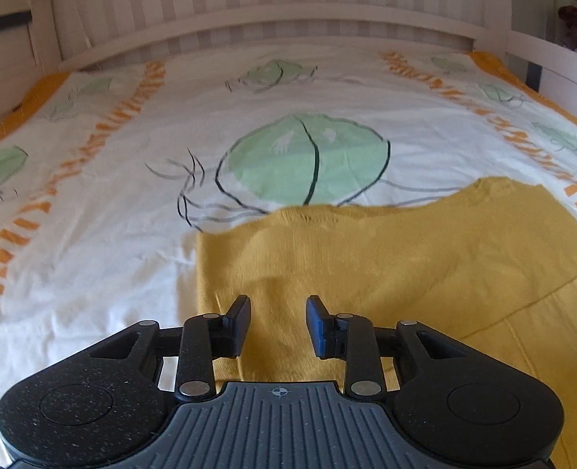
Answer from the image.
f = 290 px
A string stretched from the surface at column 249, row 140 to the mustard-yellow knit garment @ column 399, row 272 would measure 30.6 centimeters.
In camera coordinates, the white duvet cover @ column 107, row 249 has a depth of 25.0 centimeters.
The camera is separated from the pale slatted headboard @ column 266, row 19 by 81.4 centimeters.
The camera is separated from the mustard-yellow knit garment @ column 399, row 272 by 20.6 centimeters.
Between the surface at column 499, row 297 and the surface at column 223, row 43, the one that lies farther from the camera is the surface at column 223, row 43.
